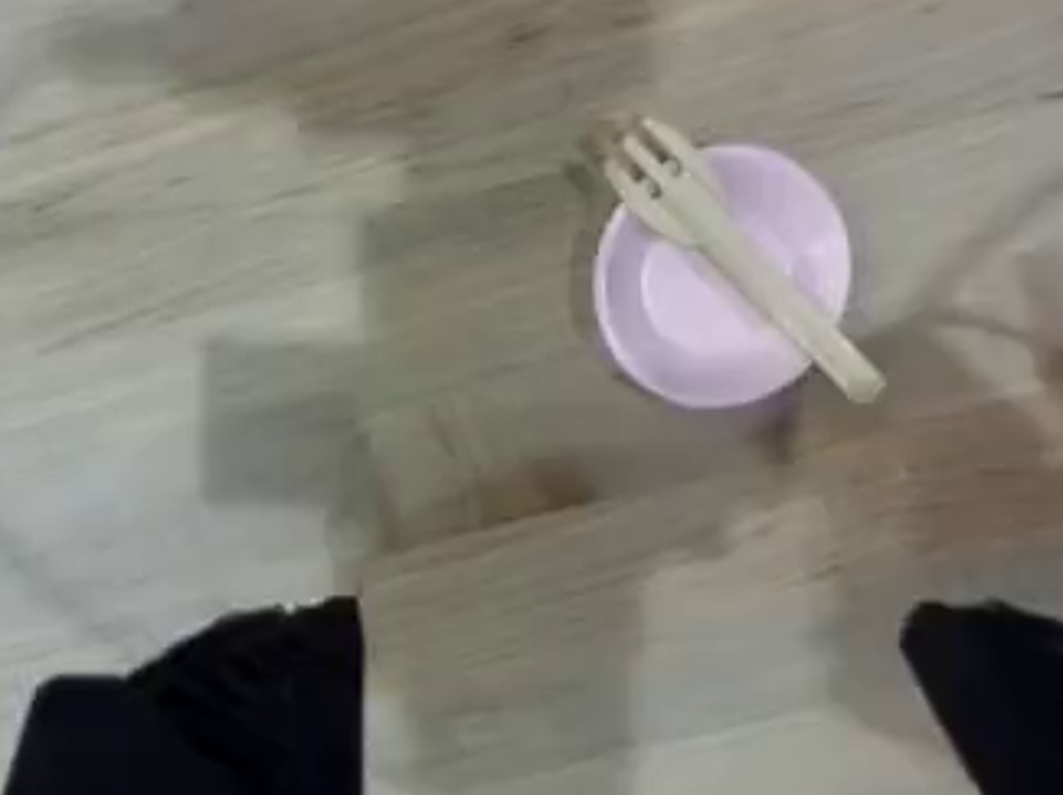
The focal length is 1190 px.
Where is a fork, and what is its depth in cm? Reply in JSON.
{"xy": [655, 168], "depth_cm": 35.3}
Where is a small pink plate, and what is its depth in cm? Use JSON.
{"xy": [698, 348], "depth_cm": 37.8}
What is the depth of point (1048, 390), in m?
0.390
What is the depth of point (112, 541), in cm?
39.5
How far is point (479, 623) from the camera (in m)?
0.405
